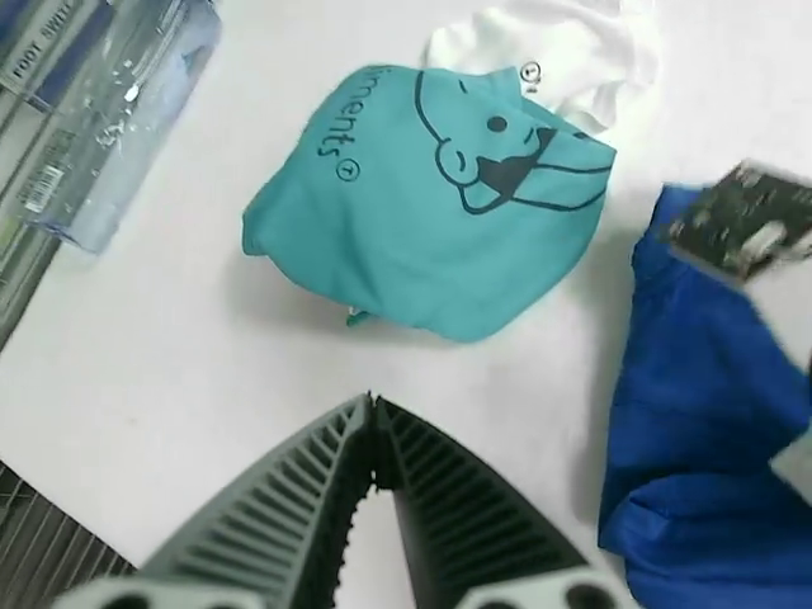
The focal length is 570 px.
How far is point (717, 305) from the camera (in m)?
0.259
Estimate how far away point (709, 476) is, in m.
0.243
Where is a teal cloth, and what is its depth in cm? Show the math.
Location: (433, 202)
Endpoints: (314, 114), (554, 284)
Size in the image = √((554 - 314)² + (284 - 114)²) = 294 px
Physical size ≈ 16.4 cm
Distance = focal length · physical size / size in the image = 570 · 16.4 / 294 = 31.8 cm
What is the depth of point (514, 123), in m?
0.300
